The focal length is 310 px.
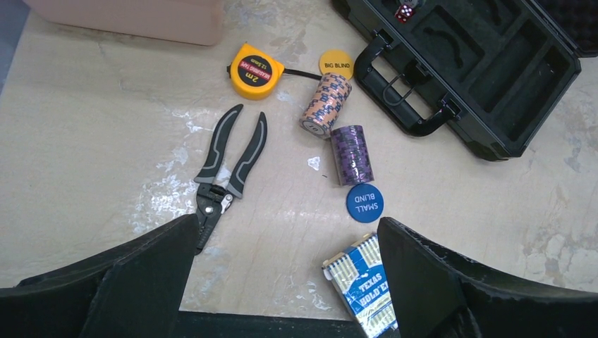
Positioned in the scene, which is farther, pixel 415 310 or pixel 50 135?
pixel 50 135

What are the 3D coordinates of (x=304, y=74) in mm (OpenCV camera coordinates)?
(3, -123, 391)

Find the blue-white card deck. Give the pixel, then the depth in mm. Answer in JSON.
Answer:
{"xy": [362, 285], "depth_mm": 324}

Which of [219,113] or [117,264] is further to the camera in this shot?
[219,113]

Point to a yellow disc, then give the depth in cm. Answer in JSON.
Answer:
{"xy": [336, 63], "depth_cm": 40.4}

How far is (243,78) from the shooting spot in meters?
0.35

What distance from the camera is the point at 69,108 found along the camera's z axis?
1.066 ft

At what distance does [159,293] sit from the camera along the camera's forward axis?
0.10m

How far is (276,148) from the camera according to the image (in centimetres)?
36.9

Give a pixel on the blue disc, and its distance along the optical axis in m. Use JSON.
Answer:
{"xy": [364, 203], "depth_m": 0.378}

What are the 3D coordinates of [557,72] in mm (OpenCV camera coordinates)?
(379, -146, 447)

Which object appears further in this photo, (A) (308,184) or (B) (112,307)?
(A) (308,184)

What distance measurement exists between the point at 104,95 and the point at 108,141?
53 millimetres

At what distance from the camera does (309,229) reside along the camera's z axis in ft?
1.19

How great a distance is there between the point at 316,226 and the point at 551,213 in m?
0.36

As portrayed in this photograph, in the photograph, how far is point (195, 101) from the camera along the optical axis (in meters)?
0.36

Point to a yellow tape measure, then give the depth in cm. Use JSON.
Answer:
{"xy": [256, 70], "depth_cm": 35.8}

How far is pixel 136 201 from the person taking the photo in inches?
12.77

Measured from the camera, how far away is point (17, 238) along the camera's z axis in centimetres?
29.5

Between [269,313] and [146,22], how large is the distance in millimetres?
340

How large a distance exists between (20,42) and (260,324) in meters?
0.40
